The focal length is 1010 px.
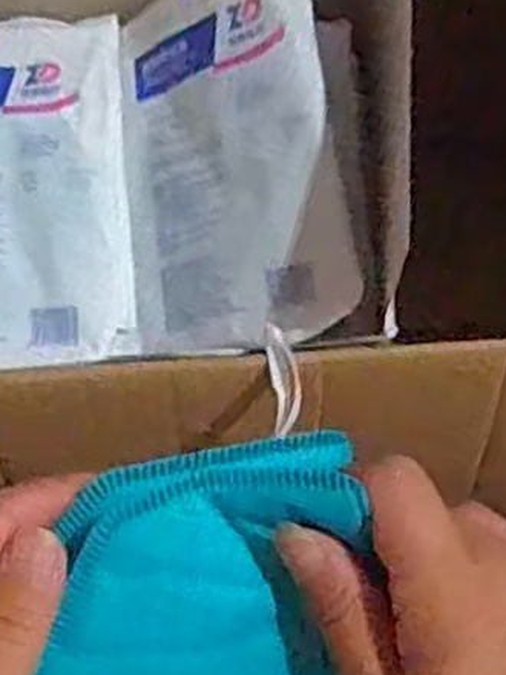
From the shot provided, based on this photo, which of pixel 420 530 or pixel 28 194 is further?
pixel 28 194

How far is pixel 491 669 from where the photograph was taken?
0.245 m

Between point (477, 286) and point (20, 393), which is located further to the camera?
point (477, 286)

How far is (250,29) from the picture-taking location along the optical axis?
50.4cm

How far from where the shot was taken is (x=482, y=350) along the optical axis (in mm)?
471

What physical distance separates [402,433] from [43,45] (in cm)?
26.7

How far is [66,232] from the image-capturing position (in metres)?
0.521

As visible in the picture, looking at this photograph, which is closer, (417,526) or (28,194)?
(417,526)

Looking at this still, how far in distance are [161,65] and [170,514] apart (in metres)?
0.324

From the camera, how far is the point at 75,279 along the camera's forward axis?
0.517 m

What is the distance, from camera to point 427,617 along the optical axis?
0.248 metres

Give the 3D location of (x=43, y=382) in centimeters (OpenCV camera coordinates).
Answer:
(-9.6, 2.1, 46.6)

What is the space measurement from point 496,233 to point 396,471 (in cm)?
53.6

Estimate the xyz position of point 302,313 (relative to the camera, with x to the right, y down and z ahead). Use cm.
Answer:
(2.3, -1.0, 48.5)

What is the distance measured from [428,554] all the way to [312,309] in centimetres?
24.1

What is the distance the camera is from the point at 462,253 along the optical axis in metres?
0.783

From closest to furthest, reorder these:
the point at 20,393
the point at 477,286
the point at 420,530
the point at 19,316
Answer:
the point at 420,530 → the point at 20,393 → the point at 19,316 → the point at 477,286

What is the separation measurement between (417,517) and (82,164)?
0.327 m

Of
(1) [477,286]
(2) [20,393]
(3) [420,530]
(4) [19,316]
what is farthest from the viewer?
(1) [477,286]

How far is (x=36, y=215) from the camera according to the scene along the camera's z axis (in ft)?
1.715

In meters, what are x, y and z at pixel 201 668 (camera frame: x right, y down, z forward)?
(-0.015, 0.093, 0.277)

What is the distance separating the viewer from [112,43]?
0.543 meters

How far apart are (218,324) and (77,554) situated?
25.0 cm
